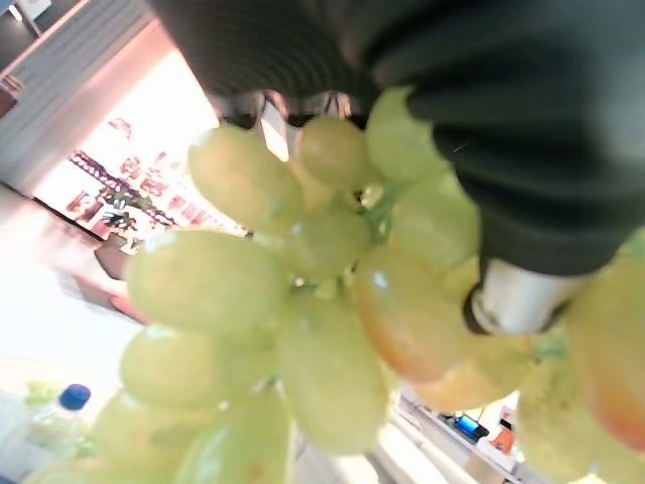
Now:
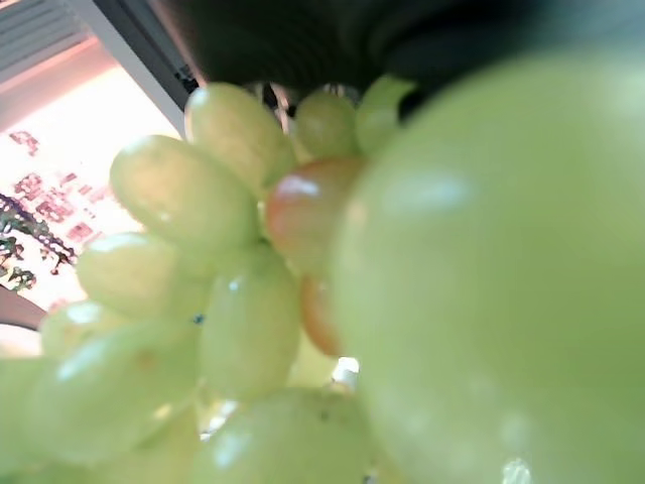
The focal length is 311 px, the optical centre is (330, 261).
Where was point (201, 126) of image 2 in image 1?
moved
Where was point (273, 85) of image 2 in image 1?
on the gripper
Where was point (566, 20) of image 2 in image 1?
out of view
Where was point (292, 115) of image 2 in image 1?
on the gripper
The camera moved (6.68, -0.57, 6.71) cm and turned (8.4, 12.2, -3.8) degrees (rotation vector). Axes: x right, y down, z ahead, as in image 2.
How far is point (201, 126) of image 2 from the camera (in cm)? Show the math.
Same point in image 1: it moved, so can't triangulate
Depth: about 7.2 cm
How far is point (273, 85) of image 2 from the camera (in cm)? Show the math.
Same point in image 1: it moves with the camera, so can't triangulate
Depth: about 7.6 cm
